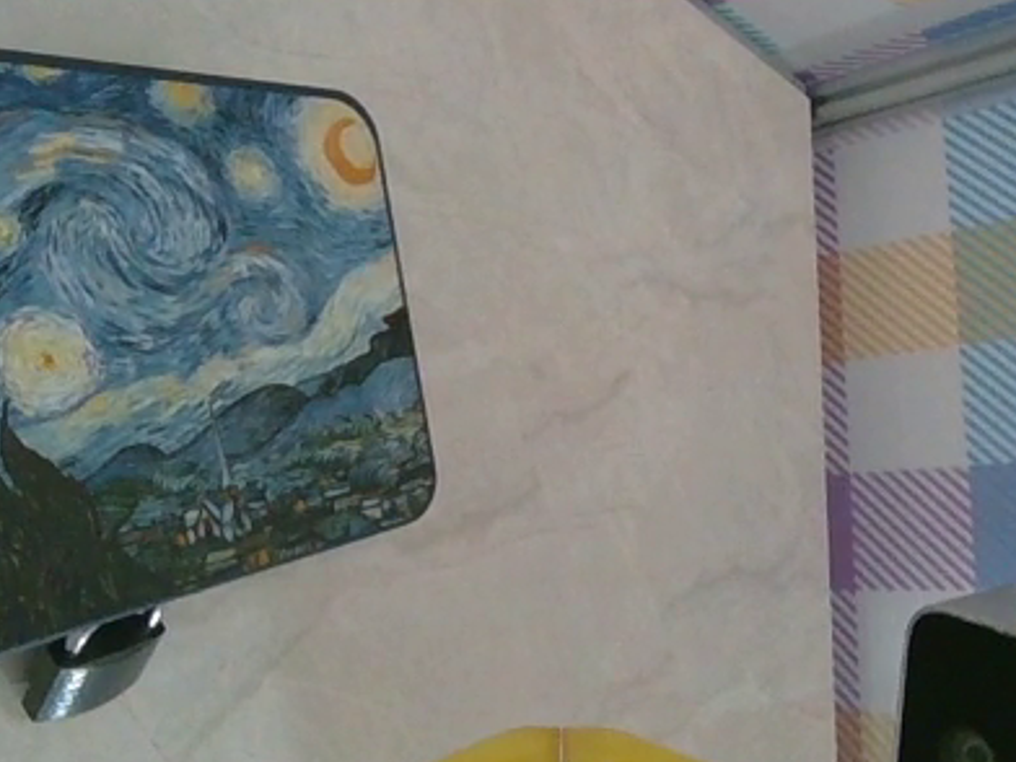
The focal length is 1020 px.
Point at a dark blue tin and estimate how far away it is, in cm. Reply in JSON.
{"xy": [81, 346], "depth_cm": 22.8}
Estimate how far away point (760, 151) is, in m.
0.682
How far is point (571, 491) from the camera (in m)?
0.484
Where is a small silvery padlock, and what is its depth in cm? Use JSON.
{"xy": [94, 672], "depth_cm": 27.0}
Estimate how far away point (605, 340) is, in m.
0.518
